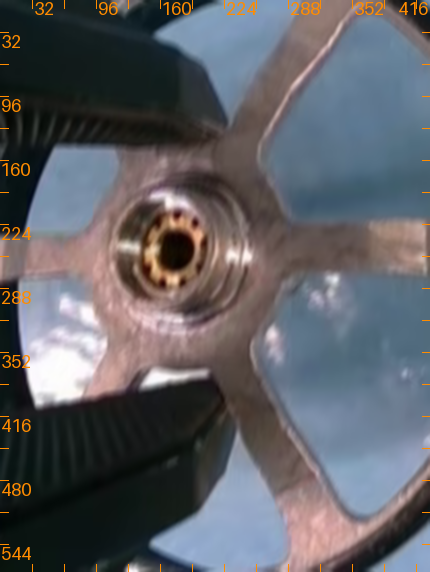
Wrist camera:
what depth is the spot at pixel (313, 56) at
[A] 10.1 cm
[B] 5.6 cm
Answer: A
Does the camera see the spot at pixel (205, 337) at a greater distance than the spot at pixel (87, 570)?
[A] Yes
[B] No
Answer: A
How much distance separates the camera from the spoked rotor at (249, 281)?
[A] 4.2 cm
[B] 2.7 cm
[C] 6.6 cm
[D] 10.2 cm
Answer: D
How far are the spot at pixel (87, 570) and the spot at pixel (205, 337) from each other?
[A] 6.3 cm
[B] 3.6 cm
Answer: B
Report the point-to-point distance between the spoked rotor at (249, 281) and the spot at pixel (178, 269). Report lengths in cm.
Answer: 0.9 cm
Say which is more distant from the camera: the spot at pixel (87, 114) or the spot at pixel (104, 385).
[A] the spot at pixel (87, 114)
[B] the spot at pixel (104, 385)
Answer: B
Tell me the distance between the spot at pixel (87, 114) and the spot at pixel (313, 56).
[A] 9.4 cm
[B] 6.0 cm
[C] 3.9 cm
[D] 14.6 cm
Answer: C
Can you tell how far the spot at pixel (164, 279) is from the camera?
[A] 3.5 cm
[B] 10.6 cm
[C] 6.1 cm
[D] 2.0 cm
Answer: B
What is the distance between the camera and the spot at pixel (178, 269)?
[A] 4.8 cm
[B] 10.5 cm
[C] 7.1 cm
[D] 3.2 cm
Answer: B
